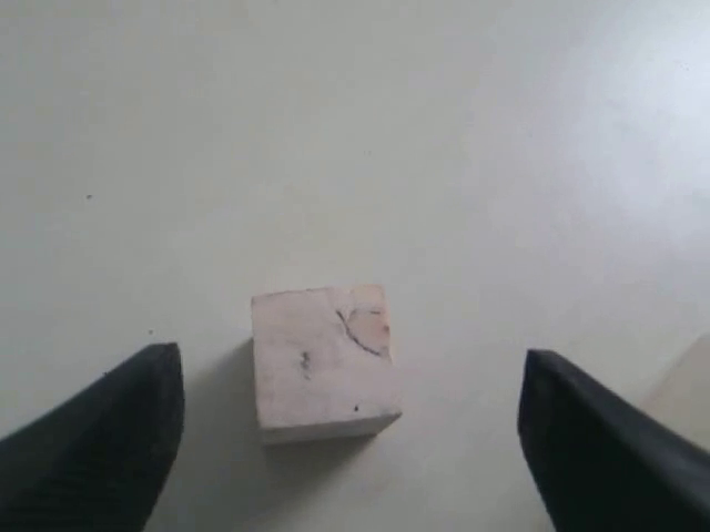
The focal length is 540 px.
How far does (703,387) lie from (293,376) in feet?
0.537

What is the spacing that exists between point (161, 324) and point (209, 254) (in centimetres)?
3.1

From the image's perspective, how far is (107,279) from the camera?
7.88 inches

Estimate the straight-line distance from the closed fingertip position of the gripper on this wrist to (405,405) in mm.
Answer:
79

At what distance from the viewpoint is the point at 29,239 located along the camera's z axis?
0.204 metres

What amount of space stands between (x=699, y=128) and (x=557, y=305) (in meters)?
0.135

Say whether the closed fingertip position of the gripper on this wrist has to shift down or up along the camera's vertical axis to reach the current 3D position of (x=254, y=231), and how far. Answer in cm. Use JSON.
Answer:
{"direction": "up", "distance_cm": 3.6}

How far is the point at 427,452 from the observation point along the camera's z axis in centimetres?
18.6

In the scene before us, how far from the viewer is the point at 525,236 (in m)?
0.232

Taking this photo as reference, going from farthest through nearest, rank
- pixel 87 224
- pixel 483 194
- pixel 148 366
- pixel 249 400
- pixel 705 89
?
pixel 705 89
pixel 483 194
pixel 87 224
pixel 249 400
pixel 148 366

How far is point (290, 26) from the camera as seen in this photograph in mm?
274

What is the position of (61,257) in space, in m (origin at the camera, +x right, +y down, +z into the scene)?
(-0.107, 0.006, 0.202)

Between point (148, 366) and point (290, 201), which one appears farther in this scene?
point (290, 201)

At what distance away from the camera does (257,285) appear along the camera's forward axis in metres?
0.207

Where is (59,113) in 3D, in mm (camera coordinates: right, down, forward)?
(-123, -54, 232)

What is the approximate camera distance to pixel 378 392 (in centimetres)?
14.5

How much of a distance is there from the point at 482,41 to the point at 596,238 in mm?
120

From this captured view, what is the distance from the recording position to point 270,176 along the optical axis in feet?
0.755

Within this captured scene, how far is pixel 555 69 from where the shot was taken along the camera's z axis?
0.281 m

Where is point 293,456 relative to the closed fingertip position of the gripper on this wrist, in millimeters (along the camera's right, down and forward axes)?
(-21, 38, 60)

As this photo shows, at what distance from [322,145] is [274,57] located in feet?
0.185

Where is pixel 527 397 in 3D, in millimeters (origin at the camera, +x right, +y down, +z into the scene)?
(37, 33, 117)

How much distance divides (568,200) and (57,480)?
22.3 centimetres

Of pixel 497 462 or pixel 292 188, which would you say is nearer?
pixel 497 462

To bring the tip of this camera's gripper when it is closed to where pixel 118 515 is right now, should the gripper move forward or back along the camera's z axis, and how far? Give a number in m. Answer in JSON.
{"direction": "back", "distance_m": 0.029}

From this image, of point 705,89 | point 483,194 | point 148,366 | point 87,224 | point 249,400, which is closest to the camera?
point 148,366

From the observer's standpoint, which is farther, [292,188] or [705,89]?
[705,89]
